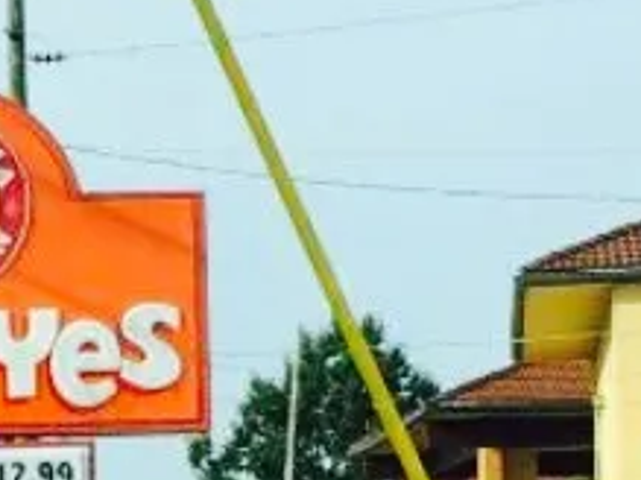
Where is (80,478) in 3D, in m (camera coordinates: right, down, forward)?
(-1.69, 1.68, 26.00)

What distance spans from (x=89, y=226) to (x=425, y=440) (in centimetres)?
2072

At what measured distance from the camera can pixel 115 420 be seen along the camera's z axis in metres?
26.4

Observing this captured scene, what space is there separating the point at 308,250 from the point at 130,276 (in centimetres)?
2111

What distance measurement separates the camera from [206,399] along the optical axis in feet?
86.8

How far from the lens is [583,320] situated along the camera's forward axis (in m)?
46.0

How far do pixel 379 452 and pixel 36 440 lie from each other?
25785 millimetres

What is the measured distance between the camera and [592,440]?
4863 centimetres

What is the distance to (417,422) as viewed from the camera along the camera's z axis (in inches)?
1824

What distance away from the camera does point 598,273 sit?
42.7m

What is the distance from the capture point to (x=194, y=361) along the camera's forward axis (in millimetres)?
26436

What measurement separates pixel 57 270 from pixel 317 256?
21.1 m

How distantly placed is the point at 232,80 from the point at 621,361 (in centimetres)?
3763

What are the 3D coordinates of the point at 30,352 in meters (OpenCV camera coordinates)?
(-2.08, 0.81, 26.55)

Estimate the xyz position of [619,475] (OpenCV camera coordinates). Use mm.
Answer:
(3481, 2748, 43009)

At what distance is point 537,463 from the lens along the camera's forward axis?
53.4 meters

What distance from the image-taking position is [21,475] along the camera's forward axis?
26.0 meters
